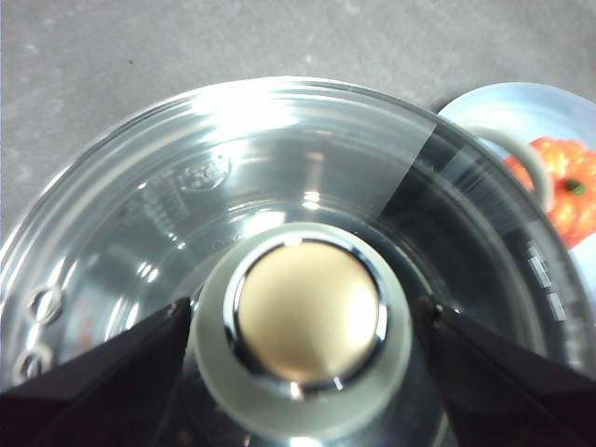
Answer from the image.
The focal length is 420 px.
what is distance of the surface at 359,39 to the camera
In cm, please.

Looks like 40.5 centimetres.

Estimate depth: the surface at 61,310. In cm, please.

Close to 18.5 centimetres.

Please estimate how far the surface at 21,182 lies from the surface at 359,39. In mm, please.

Straight line: 318 millimetres.

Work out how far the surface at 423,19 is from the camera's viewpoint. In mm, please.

Looks like 419 millimetres.

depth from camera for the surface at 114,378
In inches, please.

Approximately 3.4 inches.

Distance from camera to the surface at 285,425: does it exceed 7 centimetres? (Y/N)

Y

